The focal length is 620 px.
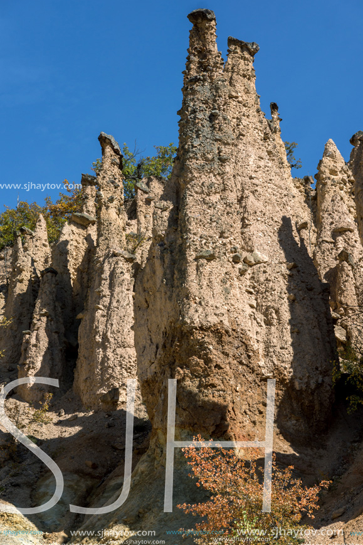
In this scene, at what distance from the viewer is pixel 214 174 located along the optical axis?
12.0 meters

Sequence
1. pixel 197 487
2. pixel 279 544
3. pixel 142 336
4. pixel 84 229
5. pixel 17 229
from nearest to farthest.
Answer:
pixel 279 544 < pixel 197 487 < pixel 142 336 < pixel 84 229 < pixel 17 229

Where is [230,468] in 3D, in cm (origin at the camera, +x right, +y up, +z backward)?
(67, -267, -845)

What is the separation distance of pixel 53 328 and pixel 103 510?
7101 millimetres

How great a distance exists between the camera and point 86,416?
1454 cm

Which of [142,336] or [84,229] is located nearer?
[142,336]

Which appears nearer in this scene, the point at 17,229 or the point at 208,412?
the point at 208,412

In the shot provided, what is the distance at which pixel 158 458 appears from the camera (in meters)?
10.2

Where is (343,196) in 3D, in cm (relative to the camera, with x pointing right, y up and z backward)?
(398, 186, -1517)

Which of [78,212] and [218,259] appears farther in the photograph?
[78,212]

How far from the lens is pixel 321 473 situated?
973 centimetres

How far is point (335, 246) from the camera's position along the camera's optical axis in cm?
1422

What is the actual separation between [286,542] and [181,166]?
7.31 m

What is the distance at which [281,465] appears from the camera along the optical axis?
31.8 feet

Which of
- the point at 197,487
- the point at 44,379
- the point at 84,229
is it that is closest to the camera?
the point at 197,487

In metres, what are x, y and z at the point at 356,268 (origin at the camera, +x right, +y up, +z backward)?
(3.79, 0.10, -13.41)

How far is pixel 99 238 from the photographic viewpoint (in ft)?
56.2

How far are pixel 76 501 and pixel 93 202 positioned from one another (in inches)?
420

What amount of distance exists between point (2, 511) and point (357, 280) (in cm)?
833

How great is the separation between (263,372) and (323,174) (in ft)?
22.0

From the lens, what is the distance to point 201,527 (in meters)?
7.96

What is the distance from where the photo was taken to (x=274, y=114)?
16.0 meters

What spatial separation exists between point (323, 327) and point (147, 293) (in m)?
3.41
